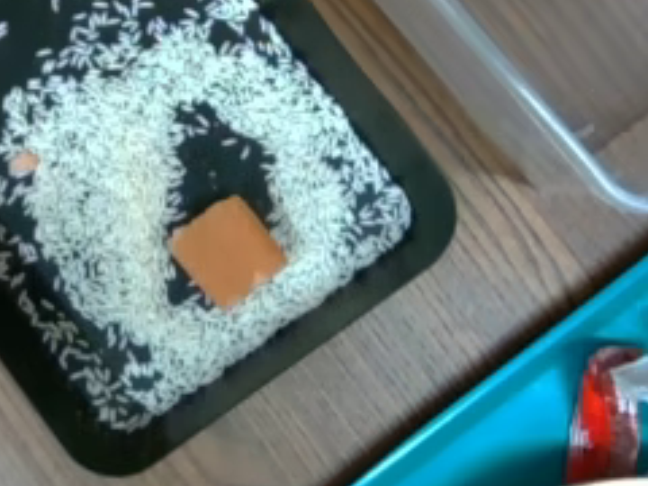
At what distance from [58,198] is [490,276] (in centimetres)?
19.1

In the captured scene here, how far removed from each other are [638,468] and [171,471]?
19.6cm

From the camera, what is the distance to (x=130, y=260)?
38.2 centimetres

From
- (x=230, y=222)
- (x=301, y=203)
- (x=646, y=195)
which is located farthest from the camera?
(x=301, y=203)

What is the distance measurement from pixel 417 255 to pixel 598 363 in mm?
84

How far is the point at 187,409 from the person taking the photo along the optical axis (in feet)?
1.27

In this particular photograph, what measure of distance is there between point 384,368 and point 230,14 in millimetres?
168

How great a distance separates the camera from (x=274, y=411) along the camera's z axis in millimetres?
394

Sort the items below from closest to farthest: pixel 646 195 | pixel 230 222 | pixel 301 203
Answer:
1. pixel 646 195
2. pixel 230 222
3. pixel 301 203

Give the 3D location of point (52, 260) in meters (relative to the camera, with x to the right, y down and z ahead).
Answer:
(-0.120, 0.008, 0.378)

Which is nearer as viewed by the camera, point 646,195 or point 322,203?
point 646,195

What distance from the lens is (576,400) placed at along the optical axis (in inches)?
15.88

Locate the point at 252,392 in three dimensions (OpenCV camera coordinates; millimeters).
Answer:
(-32, 66, 389)

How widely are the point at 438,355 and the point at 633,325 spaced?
0.08 m

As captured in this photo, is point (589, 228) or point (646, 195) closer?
point (646, 195)

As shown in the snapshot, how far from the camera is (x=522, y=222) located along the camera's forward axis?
0.40 meters

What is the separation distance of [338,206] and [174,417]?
0.385 ft

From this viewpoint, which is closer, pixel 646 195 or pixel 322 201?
pixel 646 195

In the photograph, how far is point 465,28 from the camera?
0.998ft

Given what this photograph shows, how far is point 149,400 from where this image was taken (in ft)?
1.26

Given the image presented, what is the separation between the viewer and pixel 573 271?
0.41 meters

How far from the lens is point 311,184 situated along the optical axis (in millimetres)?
390

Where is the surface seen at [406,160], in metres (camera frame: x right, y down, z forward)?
(0.033, -0.035, 0.395)
